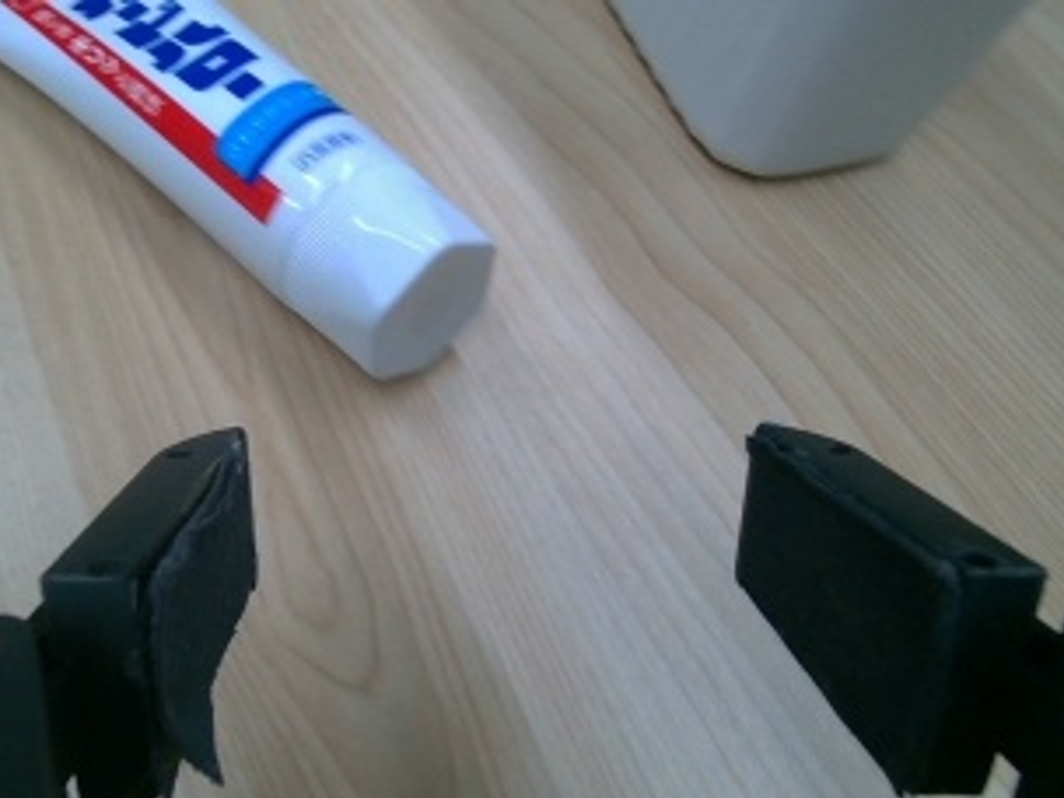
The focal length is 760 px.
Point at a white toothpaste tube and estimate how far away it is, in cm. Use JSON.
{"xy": [267, 162], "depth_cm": 15.1}
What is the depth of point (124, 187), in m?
0.190
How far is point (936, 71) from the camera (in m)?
0.186
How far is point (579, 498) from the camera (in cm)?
16.6
